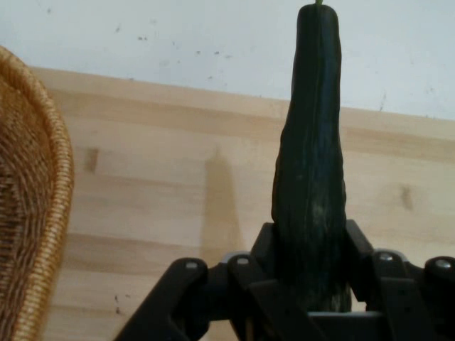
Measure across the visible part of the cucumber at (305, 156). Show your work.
Actual span ~ 2.6 cm
Opposite edges: (277, 158), (342, 155)
Span in pixels = sqrt((342 - 277)**2 + (158 - 155)**2) = 65 px
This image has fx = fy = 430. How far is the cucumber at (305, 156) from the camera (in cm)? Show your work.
Depth = focal length * actual span / span in pixels = 430 * 2.6 / 65 = 17.2 cm
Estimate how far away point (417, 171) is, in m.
0.361
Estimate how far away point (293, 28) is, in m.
0.434
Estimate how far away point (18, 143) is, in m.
0.304
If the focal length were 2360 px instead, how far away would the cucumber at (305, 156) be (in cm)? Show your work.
Depth = focal length * actual span / span in pixels = 2360 * 2.6 / 65 = 94.4 cm
